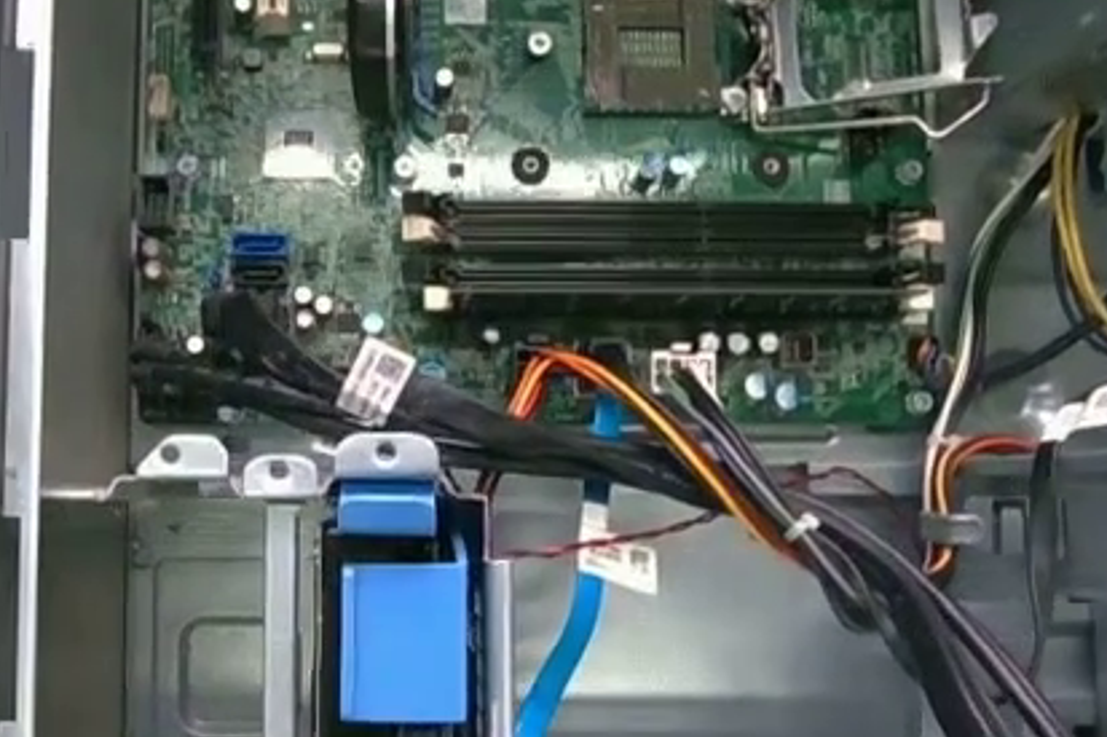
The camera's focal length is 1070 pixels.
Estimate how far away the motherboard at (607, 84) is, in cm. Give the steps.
True size: about 22.1 cm
Endpoints: (146, 80), (883, 87)
Size in pixels = sqrt((883 - 146)^2 + (87 - 80)^2) = 737 px
Distance = focal length * true size / size in pixels = 1070 * 22.1 / 737 = 32.1 cm
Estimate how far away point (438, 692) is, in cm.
17.6
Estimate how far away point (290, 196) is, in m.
0.326
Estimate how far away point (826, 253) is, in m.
0.317
